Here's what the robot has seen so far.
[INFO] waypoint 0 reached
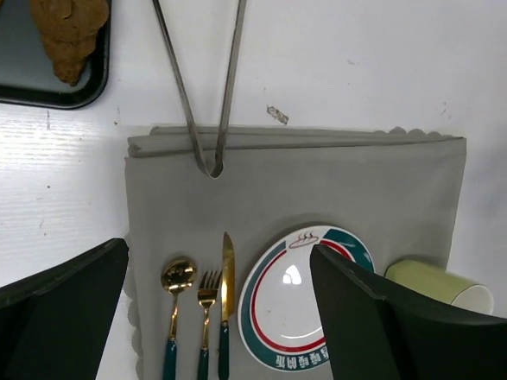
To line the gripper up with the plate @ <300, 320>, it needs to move 9.8 cm to the right.
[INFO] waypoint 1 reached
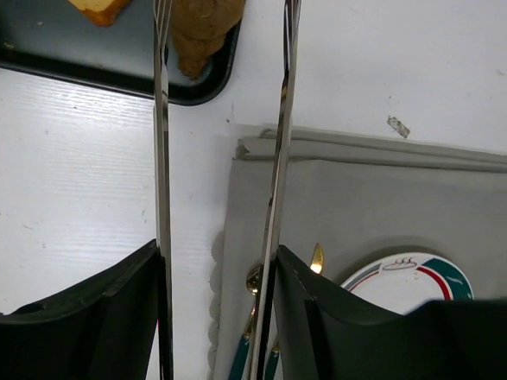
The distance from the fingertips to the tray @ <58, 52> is 25.4 cm.
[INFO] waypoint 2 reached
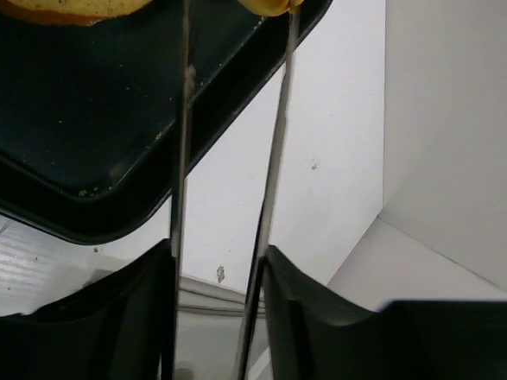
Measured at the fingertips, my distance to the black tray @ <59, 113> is 9.6 cm.
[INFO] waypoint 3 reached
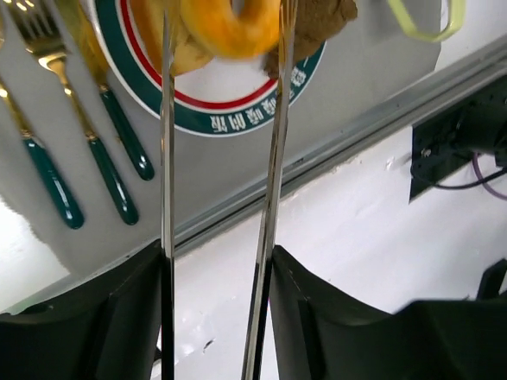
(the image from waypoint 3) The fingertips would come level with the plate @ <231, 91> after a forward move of 18.8 cm.
